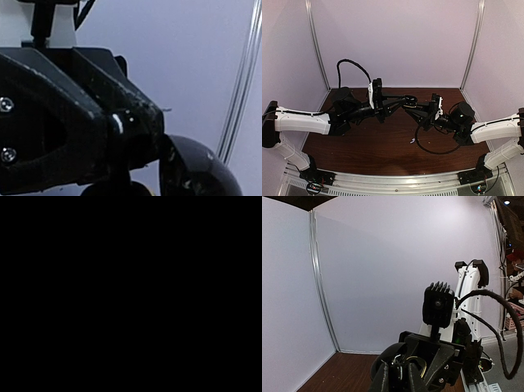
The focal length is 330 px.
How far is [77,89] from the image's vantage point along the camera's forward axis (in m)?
0.106

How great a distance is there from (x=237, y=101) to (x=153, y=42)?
0.311 meters

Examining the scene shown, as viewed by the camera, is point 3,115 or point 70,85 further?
point 3,115

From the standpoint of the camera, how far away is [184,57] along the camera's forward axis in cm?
81.4

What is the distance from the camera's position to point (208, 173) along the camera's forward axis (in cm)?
8.9

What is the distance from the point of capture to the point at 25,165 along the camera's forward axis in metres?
0.117

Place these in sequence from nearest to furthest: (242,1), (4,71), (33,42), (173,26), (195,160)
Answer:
1. (195,160)
2. (4,71)
3. (33,42)
4. (173,26)
5. (242,1)

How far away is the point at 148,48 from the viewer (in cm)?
77.4

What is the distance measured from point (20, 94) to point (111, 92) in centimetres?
3.8

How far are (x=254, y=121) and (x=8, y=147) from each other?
81.3 cm

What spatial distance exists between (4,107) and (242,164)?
0.830 m

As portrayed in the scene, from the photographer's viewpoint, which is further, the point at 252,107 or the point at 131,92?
the point at 252,107

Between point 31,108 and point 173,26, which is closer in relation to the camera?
point 31,108

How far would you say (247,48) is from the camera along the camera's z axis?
0.874m

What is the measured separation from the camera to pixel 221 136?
916 millimetres

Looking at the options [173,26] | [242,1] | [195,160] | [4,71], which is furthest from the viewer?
[242,1]

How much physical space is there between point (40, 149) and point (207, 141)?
0.817 m

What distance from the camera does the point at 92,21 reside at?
708 mm

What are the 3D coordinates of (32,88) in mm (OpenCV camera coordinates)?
(-34, -3, 110)

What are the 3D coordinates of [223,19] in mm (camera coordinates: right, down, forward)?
(245, -205, 831)

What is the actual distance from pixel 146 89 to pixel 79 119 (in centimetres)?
70.4

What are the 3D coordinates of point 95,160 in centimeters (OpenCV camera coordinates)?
(-1.0, 1.7, 8.9)

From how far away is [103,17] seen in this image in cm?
71.4
